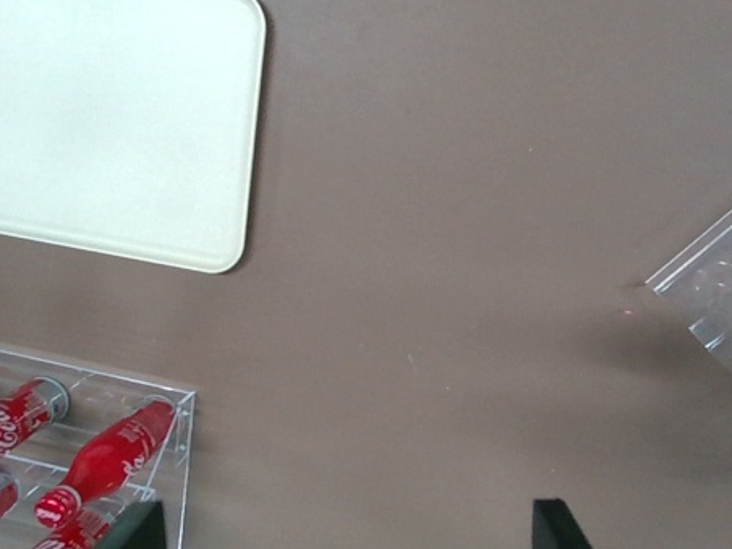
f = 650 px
What depth does the camera see point (327,73) at? Round it. Tell me briefly.
Depth: 23 inches.
Check whether the distance from the camera to point (575,140) exceeds 10 inches. Return a boolean.
True
Need to know the nearer one: point (515,157) or point (140,342). Answer in a sentence.
That's point (515,157).
Would you say point (693,352) lies more than 29 inches from where the camera is? Return a boolean.
False
